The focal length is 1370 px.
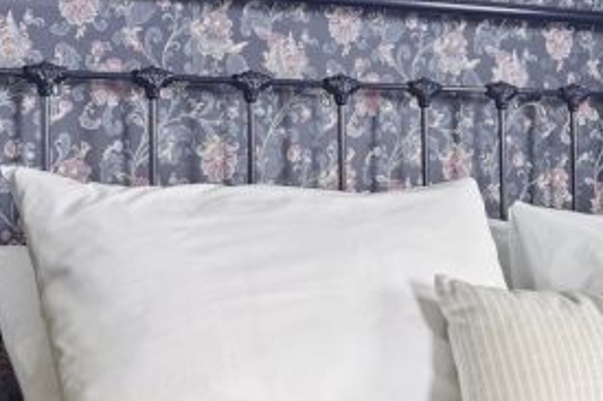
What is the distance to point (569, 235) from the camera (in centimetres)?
243

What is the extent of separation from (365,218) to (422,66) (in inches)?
26.8

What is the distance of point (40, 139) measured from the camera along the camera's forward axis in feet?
7.87

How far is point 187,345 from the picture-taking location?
1969 millimetres

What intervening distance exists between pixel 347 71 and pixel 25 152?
68 centimetres

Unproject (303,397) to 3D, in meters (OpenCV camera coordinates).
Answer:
(0.00, 0.29, 2.00)

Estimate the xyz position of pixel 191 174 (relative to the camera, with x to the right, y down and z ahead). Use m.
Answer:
(-0.20, -0.05, 2.53)

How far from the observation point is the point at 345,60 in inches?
107

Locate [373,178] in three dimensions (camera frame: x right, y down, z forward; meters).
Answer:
(0.14, -0.04, 2.74)

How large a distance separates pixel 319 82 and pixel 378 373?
0.76 m

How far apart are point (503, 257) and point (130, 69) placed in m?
0.76

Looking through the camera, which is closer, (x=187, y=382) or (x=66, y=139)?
(x=187, y=382)

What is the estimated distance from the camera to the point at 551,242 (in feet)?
7.95

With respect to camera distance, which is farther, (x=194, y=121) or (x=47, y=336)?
(x=194, y=121)

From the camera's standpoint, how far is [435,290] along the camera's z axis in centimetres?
216

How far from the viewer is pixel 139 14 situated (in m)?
2.50

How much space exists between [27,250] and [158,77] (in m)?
0.42

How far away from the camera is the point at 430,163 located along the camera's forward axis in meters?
2.82

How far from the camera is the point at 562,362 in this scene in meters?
1.95

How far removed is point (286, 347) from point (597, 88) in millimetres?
1351

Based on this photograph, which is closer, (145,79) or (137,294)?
(137,294)
